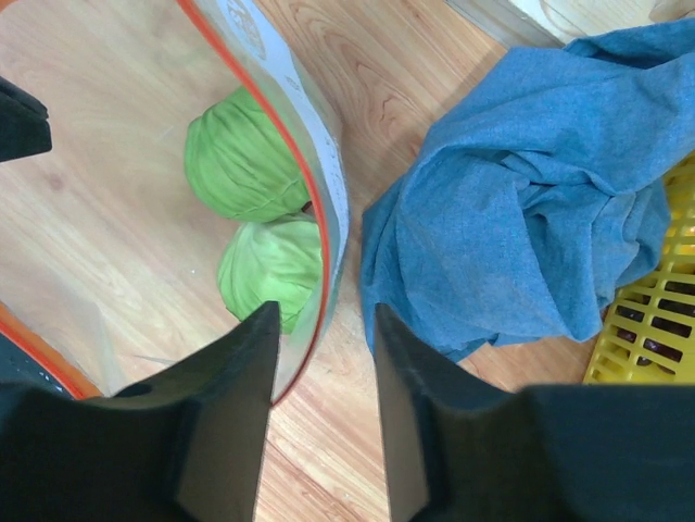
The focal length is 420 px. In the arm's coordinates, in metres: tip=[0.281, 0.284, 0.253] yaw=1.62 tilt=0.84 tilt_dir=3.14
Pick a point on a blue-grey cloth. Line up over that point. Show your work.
Blue-grey cloth: at (517, 206)
Spot straight below the gripper: (322, 272)
Offset right in the image ≈ 0.113 m
Offset up in the image ≈ 0.046 m
Image right, in the arm's axes = (cos(yaw), sin(yaw)) = (cos(1.62), sin(1.62)) = (-0.049, 0.999)
Image up, in the arm's axes = (-sin(yaw), cos(yaw)) = (-0.999, -0.049)
Move = offset right × image right + offset up × image up = 0.113 × (-0.049, 0.999) + 0.046 × (-0.999, -0.049) = (-0.051, 0.111) m
Target = tip + move = (0.281, 0.284) + (-0.051, 0.111) = (0.230, 0.395) m
Length of the move = √((-0.051)² + 0.111²) = 0.122 m
Lined up to begin with (within 0.02 m)? 0.122 ≥ 0.02, so no
